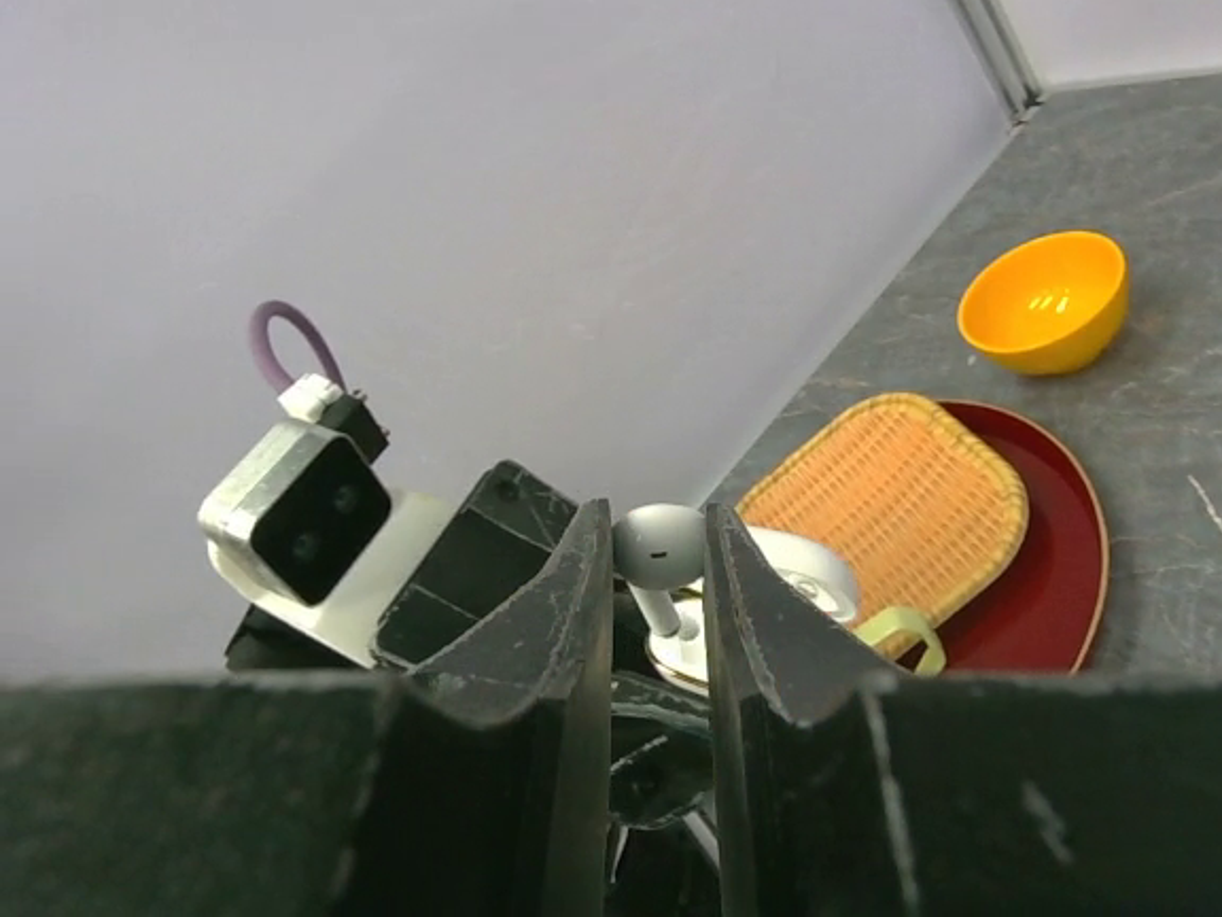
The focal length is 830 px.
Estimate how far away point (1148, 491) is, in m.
0.476
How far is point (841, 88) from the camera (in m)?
0.793
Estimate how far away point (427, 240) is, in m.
0.653
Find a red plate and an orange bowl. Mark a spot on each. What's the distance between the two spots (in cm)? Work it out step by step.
Red plate: at (1034, 620), depth ≈ 46.5 cm
Orange bowl: at (1044, 310), depth ≈ 58.8 cm
Difference in the image plane ≈ 19.9 cm
Depth difference = 58.8 - 46.5 = 12.3 cm
Distance = √(difference in the image plane² + depth difference²) = √(19.9² + 12.3²) = 23.4 cm
